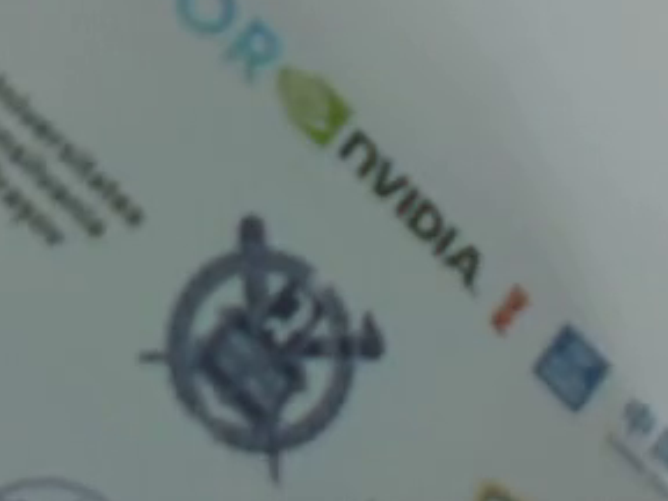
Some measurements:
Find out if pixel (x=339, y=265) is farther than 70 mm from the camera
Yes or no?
yes
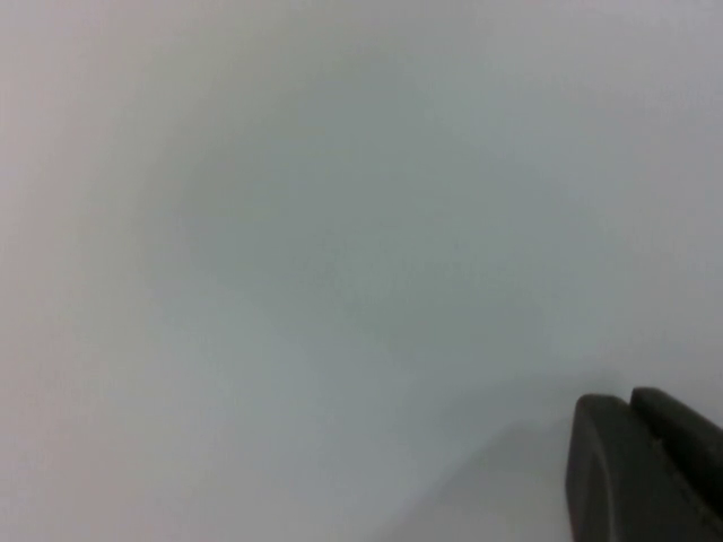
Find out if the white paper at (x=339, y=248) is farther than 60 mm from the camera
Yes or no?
yes
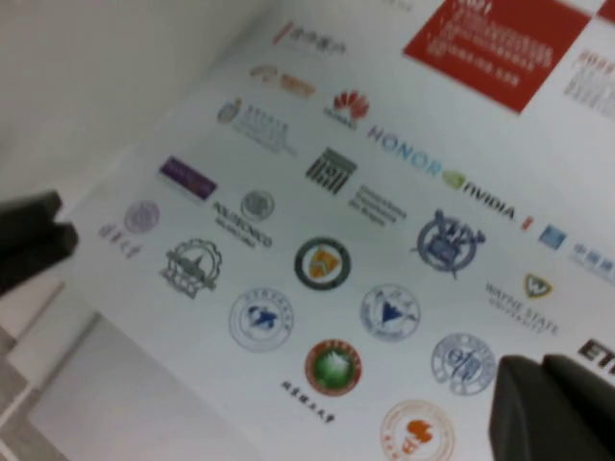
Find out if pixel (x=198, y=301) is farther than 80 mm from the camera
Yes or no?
yes
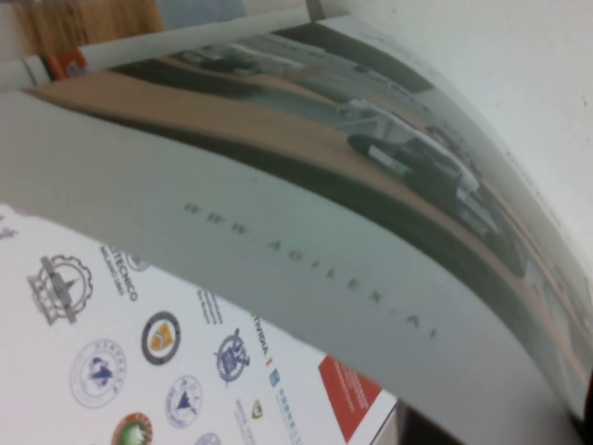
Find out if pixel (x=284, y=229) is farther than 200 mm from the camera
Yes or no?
no
